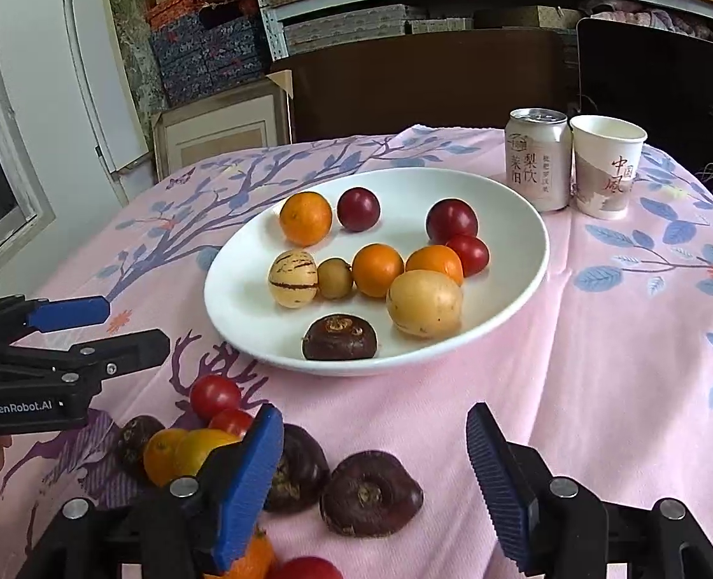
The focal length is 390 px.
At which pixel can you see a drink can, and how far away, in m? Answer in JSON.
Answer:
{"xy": [538, 159], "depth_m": 0.304}

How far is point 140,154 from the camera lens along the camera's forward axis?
1388mm

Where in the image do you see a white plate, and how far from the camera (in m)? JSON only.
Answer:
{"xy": [527, 261], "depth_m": 0.245}

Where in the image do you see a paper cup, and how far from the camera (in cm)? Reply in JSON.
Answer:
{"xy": [607, 165], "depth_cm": 27.2}

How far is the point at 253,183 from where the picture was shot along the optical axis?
0.538 m

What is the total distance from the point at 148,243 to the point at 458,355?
425mm

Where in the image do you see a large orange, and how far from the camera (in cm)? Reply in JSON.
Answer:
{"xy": [305, 217], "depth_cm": 33.4}

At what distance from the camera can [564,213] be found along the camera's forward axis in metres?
0.325

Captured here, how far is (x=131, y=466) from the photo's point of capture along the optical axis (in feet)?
0.607

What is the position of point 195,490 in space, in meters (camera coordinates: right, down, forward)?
(-0.035, 0.042, 0.071)

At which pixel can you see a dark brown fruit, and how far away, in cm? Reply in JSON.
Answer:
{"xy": [339, 337], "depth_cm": 21.3}

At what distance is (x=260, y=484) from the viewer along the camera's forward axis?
91 mm

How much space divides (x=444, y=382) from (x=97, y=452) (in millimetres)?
243

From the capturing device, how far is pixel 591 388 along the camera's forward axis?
182 millimetres

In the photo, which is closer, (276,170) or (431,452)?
(431,452)

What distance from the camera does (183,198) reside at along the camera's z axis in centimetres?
57.2

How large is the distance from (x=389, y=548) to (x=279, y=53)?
1364mm

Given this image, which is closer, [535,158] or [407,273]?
[407,273]

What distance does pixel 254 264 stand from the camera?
33.4cm

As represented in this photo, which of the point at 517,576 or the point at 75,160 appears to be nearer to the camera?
the point at 517,576

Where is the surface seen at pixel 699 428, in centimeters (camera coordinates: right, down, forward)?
(17.8, 6.9, 13.5)

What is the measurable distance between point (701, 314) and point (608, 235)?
4.61 inches
